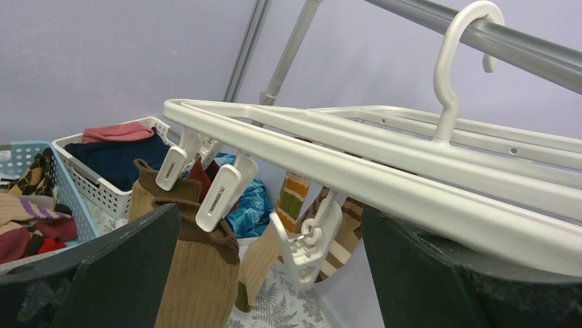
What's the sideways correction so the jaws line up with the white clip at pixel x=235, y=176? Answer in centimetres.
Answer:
Maybe 1.8 cm left.
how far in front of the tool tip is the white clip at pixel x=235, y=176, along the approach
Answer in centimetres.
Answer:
2.8 cm from the fingertips.
